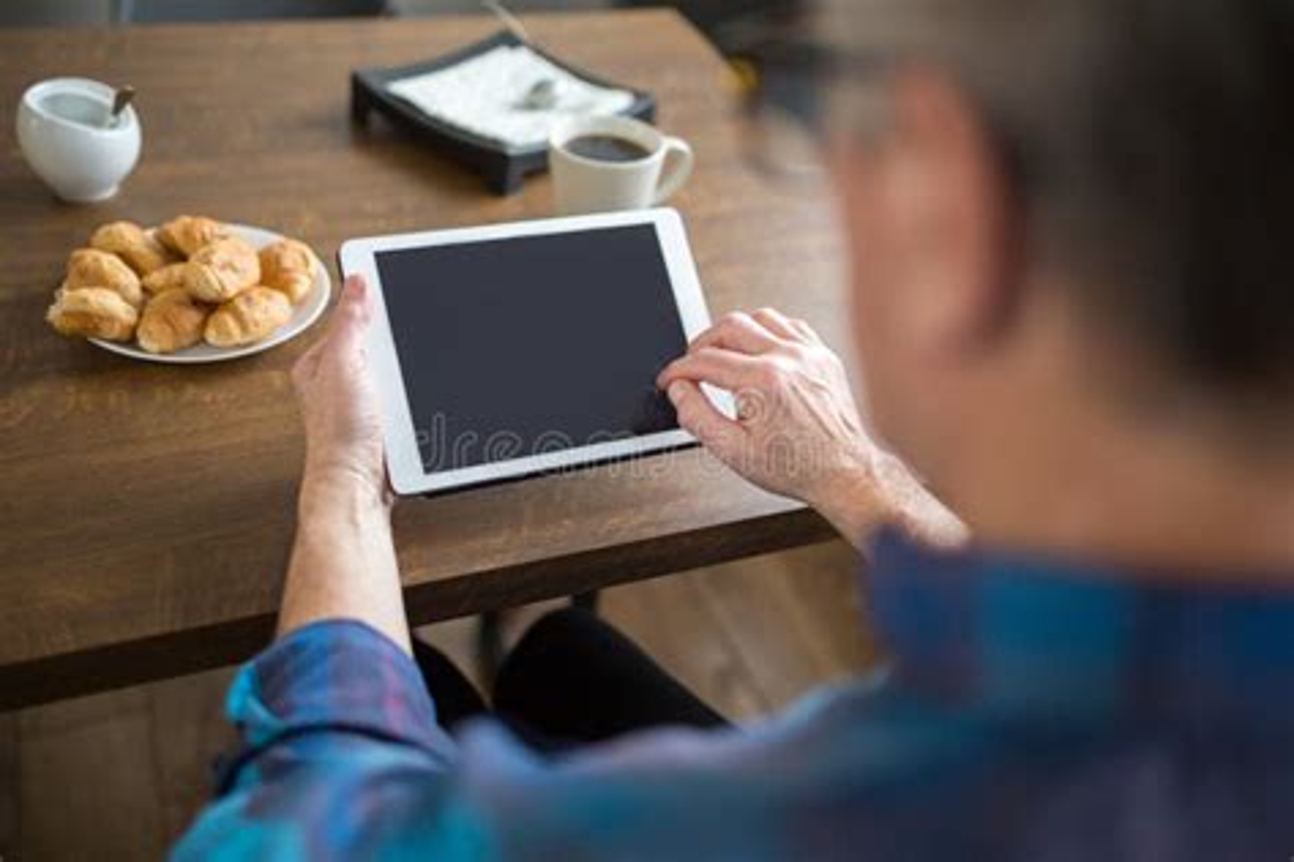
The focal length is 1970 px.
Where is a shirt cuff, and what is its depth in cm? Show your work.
Position in the image: (334, 688)
Edge pixels: (233, 686), (429, 696)
Span in the image = √((429 − 233)² + (696 − 686)²) = 196 px
Physical span ≈ 11.4 cm
Depth = focal length × physical span ÷ span in the image = 1970 × 11.4 ÷ 196 = 114.6 cm
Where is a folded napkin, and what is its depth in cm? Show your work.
Position in the image: (506, 96)
Edge pixels: (389, 91), (631, 102)
Span in the image = √((631 − 389)² + (102 − 91)²) = 242 px
Physical span ≈ 21.8 cm
Depth = focal length × physical span ÷ span in the image = 1970 × 21.8 ÷ 242 = 177.5 cm
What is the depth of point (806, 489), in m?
1.358
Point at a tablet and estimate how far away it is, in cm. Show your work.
Position in the image: (528, 345)
Edge pixels: (375, 380), (702, 304)
Span in the image = √((702 − 375)² + (380 − 304)²) = 336 px
Physical span ≈ 23.6 cm
Depth = focal length × physical span ÷ span in the image = 1970 × 23.6 ÷ 336 = 138.4 cm
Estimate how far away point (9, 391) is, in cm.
136.7
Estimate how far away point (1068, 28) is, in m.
0.869
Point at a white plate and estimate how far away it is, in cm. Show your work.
Position in the image: (244, 350)
Edge pixels: (124, 355), (328, 279)
Span in the image = √((328 − 124)² + (355 − 279)²) = 218 px
Physical span ≈ 16.2 cm
Depth = focal length × physical span ÷ span in the image = 1970 × 16.2 ÷ 218 = 146.4 cm
